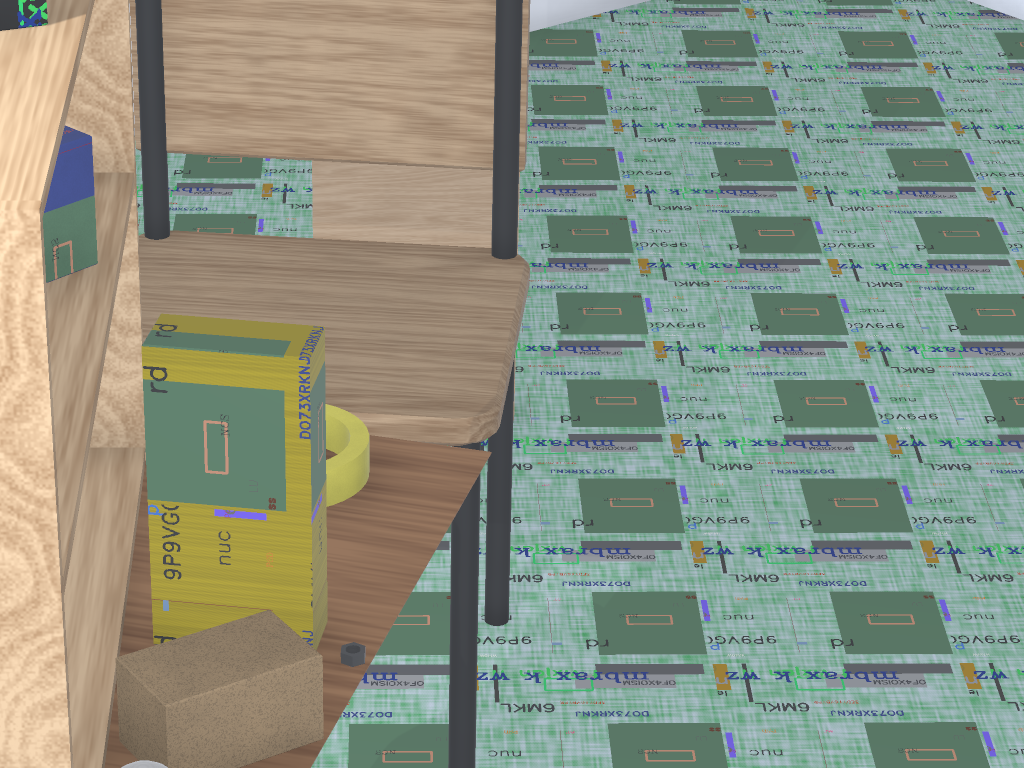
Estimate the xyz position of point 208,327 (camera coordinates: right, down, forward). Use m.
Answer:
(-0.157, -0.029, 1.508)

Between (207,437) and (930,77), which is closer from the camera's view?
(207,437)

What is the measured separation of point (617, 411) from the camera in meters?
3.824

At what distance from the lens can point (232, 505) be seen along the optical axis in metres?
1.522

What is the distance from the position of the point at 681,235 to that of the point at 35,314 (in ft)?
10.495

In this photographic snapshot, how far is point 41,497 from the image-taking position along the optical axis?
4.021ft

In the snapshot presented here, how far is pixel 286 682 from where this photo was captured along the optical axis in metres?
1.459

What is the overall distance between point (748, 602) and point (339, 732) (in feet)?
1.787

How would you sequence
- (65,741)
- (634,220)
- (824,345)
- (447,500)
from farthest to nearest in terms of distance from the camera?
(634,220) → (824,345) → (447,500) → (65,741)

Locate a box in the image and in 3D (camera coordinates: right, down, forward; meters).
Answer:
[221,695], at (-0.144, 0.154, 1.438)

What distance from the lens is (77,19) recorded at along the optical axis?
1373mm

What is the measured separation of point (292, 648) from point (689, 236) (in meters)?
2.922

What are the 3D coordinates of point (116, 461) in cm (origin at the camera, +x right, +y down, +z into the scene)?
(-23.6, 4.6, 173.6)

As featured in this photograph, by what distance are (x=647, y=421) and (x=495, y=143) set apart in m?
0.811

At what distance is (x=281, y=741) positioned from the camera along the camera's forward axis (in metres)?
1.473

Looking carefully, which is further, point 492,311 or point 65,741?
point 492,311

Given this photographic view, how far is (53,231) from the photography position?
152.4 cm

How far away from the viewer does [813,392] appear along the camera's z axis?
12.750ft
